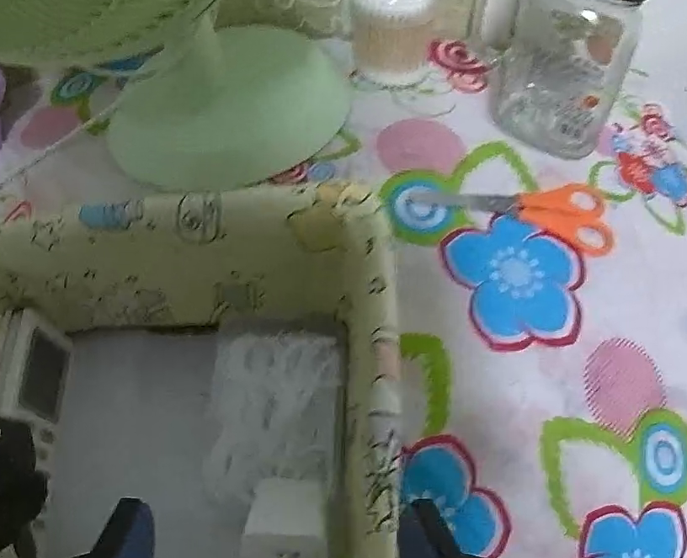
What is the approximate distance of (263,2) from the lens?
1.239ft

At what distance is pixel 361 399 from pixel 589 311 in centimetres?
16.5

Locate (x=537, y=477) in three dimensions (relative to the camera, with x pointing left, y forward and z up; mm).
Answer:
(-94, 218, -88)

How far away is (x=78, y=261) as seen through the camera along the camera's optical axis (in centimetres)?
19.2

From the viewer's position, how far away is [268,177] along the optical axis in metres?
0.313

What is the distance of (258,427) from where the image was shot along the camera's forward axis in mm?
210

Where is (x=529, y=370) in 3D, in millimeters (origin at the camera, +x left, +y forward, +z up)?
(-94, 246, -42)

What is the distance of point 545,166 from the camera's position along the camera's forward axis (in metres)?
0.319

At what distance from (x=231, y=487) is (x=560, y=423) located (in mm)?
158

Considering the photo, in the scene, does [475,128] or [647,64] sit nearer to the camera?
[475,128]

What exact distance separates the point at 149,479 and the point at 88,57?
0.683ft

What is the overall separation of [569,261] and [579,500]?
0.435 ft

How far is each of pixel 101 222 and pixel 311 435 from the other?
0.121 meters

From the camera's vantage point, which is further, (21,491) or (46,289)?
(46,289)

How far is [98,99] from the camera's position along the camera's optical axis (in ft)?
1.231

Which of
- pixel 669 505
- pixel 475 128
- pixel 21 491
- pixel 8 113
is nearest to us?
pixel 21 491

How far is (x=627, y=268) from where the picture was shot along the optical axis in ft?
0.914

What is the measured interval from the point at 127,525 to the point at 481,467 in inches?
6.87

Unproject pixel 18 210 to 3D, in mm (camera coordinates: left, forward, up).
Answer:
(227, 317, 59)

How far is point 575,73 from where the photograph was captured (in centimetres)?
26.1

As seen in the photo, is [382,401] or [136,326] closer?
[382,401]

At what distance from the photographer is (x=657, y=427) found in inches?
9.02

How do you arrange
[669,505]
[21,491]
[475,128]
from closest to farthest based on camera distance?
1. [21,491]
2. [669,505]
3. [475,128]
